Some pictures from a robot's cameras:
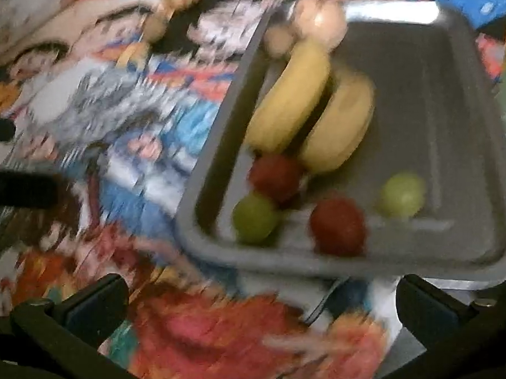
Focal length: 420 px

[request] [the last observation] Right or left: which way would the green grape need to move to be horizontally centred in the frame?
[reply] left
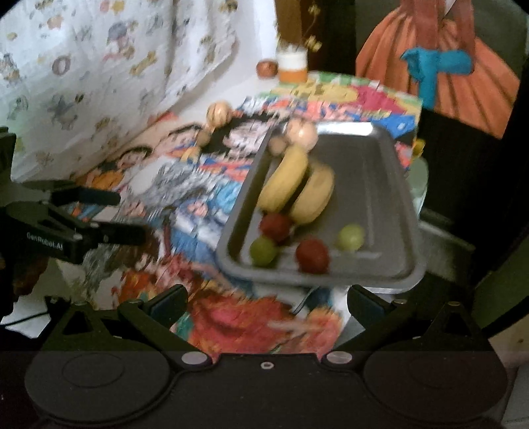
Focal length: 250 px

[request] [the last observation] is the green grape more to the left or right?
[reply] right
